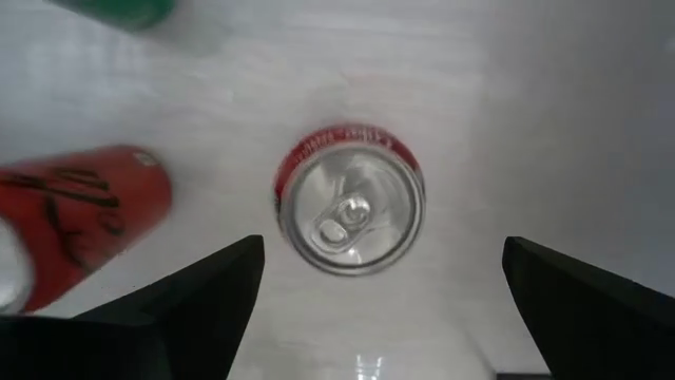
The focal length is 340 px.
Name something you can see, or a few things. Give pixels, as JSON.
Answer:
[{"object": "red cola can", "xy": [350, 201]}]

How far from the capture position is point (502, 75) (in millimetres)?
242

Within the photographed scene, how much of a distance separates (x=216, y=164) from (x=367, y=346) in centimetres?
19.6

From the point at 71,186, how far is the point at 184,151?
0.090 metres

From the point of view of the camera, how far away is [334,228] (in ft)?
0.439

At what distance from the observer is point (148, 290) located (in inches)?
2.85

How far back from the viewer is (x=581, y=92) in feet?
0.817

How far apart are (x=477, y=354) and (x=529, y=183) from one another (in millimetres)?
158

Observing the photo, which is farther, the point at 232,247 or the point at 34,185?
the point at 34,185

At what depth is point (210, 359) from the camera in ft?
0.262

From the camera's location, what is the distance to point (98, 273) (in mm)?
259

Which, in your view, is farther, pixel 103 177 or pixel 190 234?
pixel 190 234

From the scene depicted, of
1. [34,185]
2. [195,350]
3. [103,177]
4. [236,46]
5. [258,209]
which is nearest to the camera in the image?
[195,350]

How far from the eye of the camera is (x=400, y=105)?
0.795 feet

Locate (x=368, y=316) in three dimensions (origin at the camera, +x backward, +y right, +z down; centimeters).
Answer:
(-28.5, 2.4, 10.3)

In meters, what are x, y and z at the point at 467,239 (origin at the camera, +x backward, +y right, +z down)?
(-0.273, 0.102, 0.037)

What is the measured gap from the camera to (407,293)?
11.11 inches

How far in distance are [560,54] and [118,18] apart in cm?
28.3
